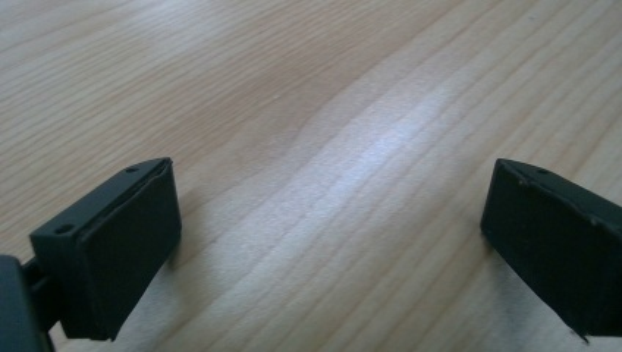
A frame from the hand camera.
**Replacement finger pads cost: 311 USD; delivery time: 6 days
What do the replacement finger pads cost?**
The replacement finger pads cost 311 USD.

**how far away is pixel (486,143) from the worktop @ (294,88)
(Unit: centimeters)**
7.0 cm

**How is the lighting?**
Soft, with a pale glare patch.

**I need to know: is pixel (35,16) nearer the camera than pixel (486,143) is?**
no

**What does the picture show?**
A bare, light wood-grain surface seen between two dark gripper fingers.

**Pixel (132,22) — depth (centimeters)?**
12.9 cm

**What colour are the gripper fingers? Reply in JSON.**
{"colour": "black"}

